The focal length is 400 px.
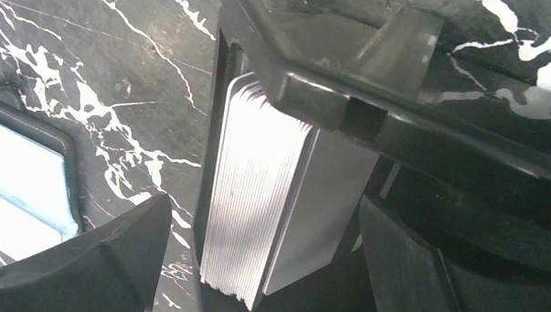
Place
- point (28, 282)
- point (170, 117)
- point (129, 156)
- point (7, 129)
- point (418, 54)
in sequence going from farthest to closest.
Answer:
point (7, 129) → point (129, 156) → point (170, 117) → point (418, 54) → point (28, 282)

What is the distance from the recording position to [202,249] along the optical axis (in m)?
0.148

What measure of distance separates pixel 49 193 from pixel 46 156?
0.031 meters

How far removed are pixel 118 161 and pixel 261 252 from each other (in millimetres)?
132

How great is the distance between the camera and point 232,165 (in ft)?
0.395

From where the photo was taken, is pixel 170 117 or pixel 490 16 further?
pixel 170 117

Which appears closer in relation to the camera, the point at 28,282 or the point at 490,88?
the point at 28,282

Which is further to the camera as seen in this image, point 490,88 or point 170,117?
point 170,117

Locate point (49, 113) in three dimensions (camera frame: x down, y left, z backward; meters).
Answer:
(-0.025, 0.135, -0.234)

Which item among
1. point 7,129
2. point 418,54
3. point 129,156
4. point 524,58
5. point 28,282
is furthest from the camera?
point 7,129

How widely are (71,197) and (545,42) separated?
262 millimetres

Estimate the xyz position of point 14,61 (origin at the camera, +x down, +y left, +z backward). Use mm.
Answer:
(-54, 151, -224)

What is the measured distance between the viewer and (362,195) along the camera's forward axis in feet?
0.470

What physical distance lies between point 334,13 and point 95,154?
6.58 inches

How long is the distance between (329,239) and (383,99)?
0.081 meters

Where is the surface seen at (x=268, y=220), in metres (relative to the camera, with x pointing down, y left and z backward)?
(0.020, 0.002, -0.124)

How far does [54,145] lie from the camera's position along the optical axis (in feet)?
0.778

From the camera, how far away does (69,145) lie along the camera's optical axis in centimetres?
23.7

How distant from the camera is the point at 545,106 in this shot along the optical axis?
0.363 ft

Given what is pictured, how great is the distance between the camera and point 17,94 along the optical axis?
235 millimetres

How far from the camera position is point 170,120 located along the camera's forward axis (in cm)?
19.6

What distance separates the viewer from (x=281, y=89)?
8.1 cm

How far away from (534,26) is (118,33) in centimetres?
16.5
